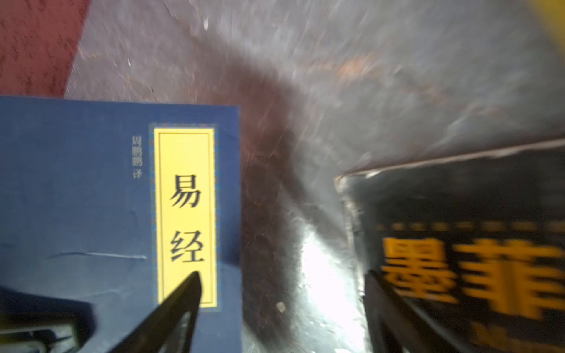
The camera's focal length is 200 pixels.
Question: farther from camera: the spot at pixel (339,208) or the yellow label seen at (186,220)?
Answer: spot at pixel (339,208)

Question: Camera distance of the spot at pixel (222,86) in m? Leave out the unit.
Answer: 0.174

Question: What's the depth of the spot at pixel (175,44) in this frame in m? Leave out the unit.
Answer: 0.205

Question: does the spot at pixel (114,318) exceed 0.2 metres in distance from the camera
Answer: No.

Question: Check if the spot at pixel (434,309) is closer to camera than the spot at pixel (292,110).
Answer: Yes.

